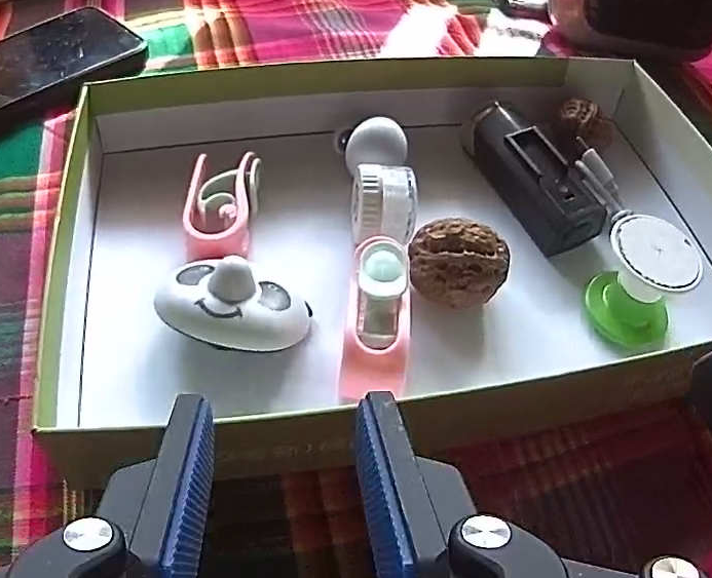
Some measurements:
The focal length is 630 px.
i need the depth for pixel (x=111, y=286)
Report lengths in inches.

7.8

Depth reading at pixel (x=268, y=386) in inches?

7.2

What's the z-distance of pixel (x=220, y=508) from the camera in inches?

6.3

